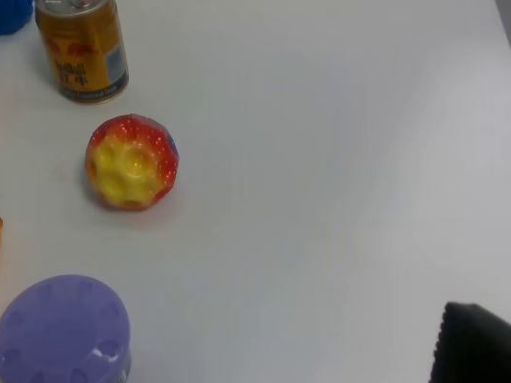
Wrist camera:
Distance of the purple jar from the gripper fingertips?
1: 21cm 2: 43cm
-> 1
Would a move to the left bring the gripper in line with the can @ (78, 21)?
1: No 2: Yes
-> 2
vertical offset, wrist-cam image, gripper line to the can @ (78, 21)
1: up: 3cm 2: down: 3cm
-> 1
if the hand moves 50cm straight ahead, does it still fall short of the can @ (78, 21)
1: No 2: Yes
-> 1
